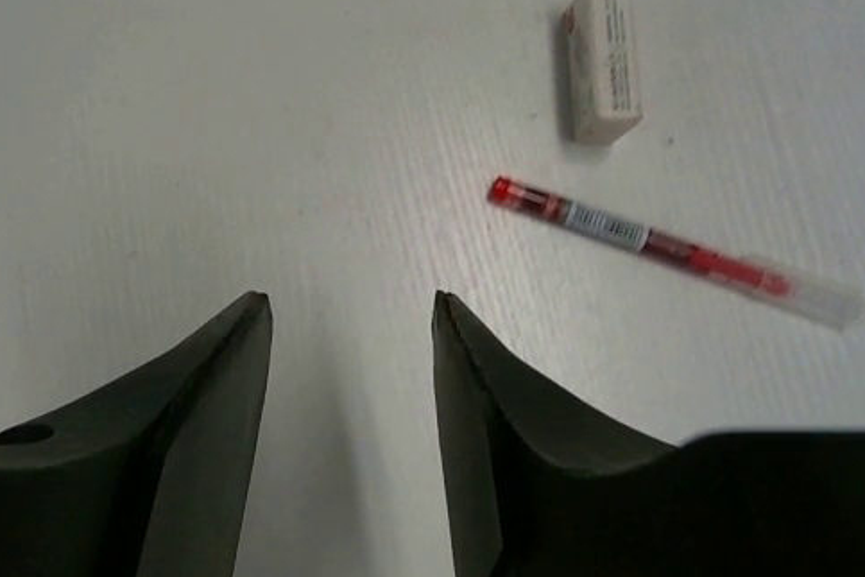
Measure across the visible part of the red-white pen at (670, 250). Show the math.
True size ≈ 14.4 cm
Edges: (489, 190), (858, 313)
Size in pixels = √((858 - 489)² + (313 - 190)²) = 389 px
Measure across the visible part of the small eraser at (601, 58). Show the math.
True size ≈ 2.4 cm
Edges: (571, 61), (635, 56)
Size in pixels = √((635 - 571)² + (61 - 56)²) = 64 px
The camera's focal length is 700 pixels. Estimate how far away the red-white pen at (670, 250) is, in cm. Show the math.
Distance = focal length × true size / size in pixels = 700 × 14.4 / 389 = 25.9 cm
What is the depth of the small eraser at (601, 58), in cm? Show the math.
Distance = focal length × true size / size in pixels = 700 × 2.4 / 64 = 26.2 cm
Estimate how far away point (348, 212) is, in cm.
26.1
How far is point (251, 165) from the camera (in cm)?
26.3
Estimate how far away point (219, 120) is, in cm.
26.6
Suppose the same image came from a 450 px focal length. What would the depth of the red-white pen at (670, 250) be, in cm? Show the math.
Distance = focal length × true size / size in pixels = 450 × 14.4 / 389 = 16.7 cm
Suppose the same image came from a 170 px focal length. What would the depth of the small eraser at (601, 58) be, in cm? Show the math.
Distance = focal length × true size / size in pixels = 170 × 2.4 / 64 = 6.4 cm
